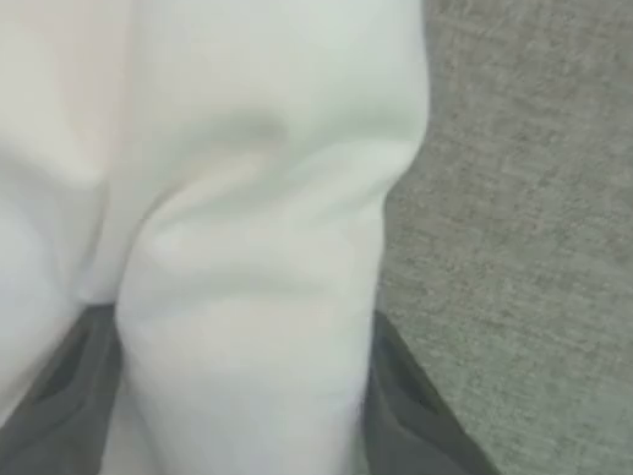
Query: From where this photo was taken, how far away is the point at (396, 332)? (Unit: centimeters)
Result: Around 9.8 centimeters.
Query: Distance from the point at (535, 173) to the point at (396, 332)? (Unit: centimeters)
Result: I'd say 3.3 centimeters.
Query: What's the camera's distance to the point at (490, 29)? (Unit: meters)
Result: Roughly 0.102 meters.
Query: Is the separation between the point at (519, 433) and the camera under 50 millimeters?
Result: no
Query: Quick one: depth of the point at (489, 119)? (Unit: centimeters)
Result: 10.1 centimeters or so.
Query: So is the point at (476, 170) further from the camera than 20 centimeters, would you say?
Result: no
